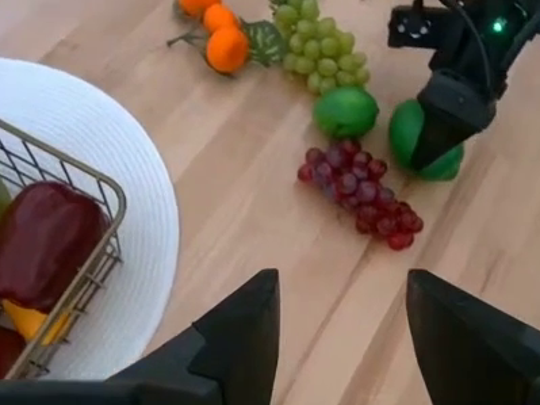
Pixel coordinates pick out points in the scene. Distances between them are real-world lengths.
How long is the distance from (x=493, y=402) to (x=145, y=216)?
376 millimetres

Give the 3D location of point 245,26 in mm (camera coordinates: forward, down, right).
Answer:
(445, -176, -24)

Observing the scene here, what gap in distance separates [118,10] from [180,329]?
1.138 feet

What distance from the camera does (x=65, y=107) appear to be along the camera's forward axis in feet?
1.444

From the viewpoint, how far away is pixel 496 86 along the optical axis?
0.335m

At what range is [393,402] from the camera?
0.371m

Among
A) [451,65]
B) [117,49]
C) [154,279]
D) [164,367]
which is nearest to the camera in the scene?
[164,367]

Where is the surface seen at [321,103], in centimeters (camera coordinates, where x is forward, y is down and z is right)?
(43.6, -9.8, 5.2)

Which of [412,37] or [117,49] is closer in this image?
[412,37]

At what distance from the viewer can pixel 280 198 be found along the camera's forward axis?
43.0 cm

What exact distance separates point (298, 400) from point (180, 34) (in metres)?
0.390

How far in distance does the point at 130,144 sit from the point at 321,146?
188 millimetres

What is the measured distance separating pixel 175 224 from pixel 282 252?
102mm

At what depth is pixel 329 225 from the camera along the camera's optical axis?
42.4 centimetres

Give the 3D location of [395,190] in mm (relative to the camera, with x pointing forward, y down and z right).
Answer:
(444, -12, 130)

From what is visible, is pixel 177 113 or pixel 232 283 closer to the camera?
pixel 232 283

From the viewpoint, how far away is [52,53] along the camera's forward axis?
0.463 m

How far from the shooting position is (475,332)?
6.8cm

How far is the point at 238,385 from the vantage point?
0.067 meters

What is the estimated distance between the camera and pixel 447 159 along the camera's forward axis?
0.407 meters

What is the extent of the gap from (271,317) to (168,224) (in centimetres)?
33.1

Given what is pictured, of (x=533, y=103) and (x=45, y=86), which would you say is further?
(x=533, y=103)

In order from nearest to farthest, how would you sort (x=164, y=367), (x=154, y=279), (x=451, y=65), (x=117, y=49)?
1. (x=164, y=367)
2. (x=451, y=65)
3. (x=154, y=279)
4. (x=117, y=49)
